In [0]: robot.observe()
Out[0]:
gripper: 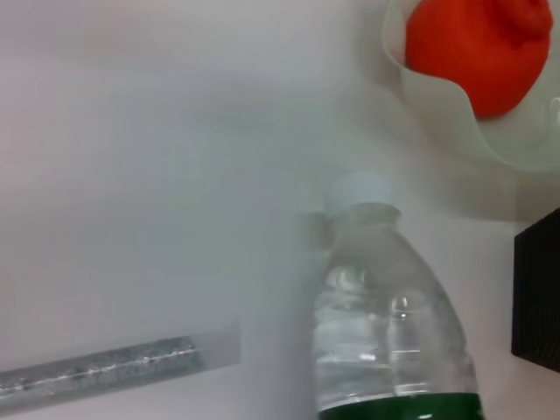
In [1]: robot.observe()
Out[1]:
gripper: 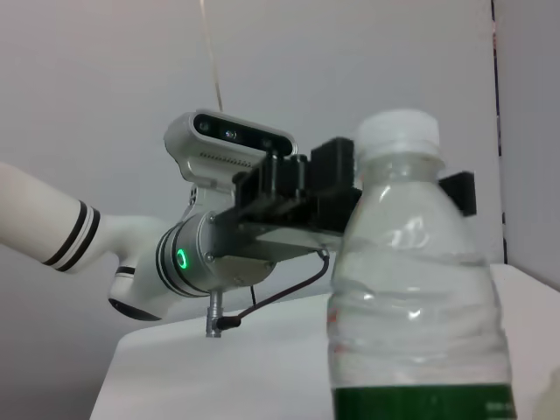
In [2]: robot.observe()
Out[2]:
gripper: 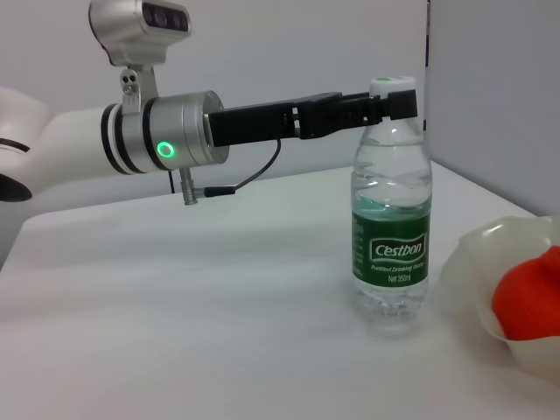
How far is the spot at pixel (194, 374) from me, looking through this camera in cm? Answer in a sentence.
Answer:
The spot at pixel (194, 374) appears at a camera distance of 40.0cm.
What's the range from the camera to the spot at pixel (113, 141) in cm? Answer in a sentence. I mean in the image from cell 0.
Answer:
From where the picture was taken, the spot at pixel (113, 141) is about 25.2cm away.
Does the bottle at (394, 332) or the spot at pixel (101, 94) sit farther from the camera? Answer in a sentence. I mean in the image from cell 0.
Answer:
Of the two, the bottle at (394, 332) and the spot at pixel (101, 94), the farther is the spot at pixel (101, 94).
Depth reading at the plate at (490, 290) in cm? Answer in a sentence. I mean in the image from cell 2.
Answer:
In camera coordinates, the plate at (490, 290) has a depth of 43.6cm.
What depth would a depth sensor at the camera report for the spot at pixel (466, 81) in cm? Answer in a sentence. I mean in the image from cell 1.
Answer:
Seen from the camera, the spot at pixel (466, 81) lies at a depth of 76.7cm.
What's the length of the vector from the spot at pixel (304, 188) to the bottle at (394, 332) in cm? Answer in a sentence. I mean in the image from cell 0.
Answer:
From the spot at pixel (304, 188) to the bottle at (394, 332) it is 11.1cm.
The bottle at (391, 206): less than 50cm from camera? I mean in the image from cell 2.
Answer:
Yes
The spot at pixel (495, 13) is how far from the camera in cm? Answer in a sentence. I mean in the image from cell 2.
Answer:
The picture puts the spot at pixel (495, 13) at a depth of 63.8cm.
